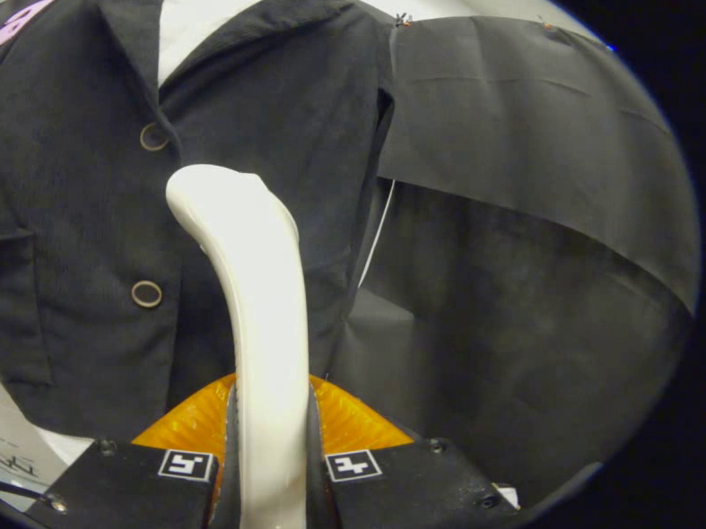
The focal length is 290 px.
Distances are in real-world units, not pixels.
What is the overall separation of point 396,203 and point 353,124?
66.7 cm

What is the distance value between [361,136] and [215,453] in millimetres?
271

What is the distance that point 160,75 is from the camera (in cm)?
12.1

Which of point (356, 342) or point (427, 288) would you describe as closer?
point (427, 288)

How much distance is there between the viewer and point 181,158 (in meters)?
0.153

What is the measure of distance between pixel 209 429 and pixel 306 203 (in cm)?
19.5

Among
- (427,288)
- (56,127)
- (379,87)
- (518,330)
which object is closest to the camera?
(56,127)

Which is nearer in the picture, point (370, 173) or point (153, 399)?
point (153, 399)

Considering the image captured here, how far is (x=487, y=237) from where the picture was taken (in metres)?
0.624

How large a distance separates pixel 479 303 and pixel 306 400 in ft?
2.059

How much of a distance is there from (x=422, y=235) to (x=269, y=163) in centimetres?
65.3

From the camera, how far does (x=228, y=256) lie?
11.5 centimetres

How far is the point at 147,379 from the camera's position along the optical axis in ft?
0.583

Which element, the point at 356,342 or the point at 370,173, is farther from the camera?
the point at 356,342

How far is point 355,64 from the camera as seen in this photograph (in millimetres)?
209

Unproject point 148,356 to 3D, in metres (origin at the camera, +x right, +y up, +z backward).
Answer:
(-0.156, -0.087, -0.176)

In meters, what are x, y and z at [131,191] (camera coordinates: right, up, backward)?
(-0.140, 0.056, -0.141)

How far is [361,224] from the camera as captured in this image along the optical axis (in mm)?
285

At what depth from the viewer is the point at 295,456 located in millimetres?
87

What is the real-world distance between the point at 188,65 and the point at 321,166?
14.3 cm

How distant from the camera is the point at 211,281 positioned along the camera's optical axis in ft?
0.639

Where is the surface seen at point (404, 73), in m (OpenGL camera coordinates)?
(0.210, 0.657, -0.692)

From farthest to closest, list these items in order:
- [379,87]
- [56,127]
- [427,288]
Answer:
[427,288]
[379,87]
[56,127]
